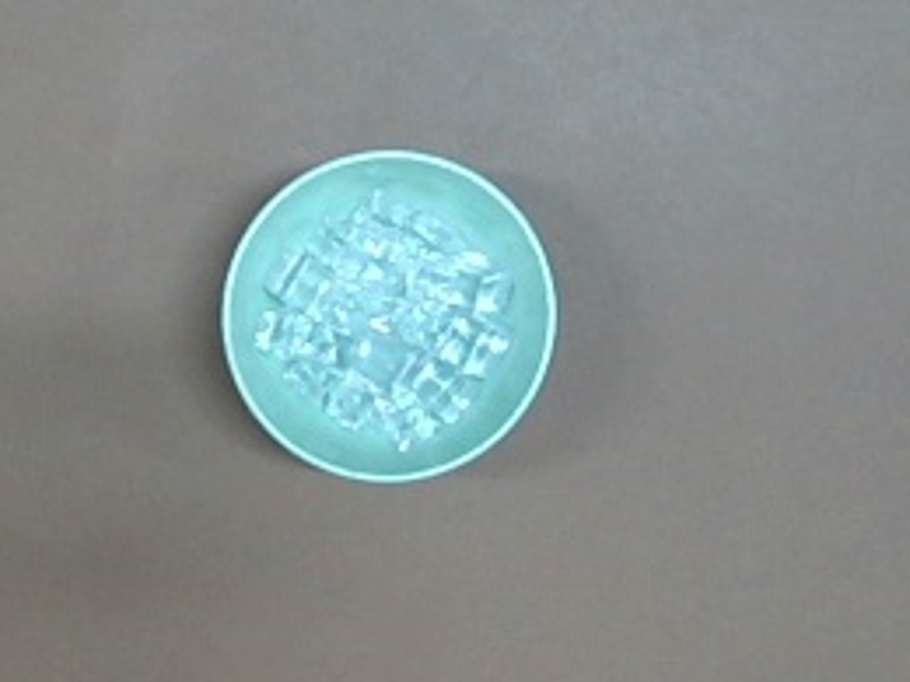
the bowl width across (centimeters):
14.0
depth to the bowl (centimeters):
58.4
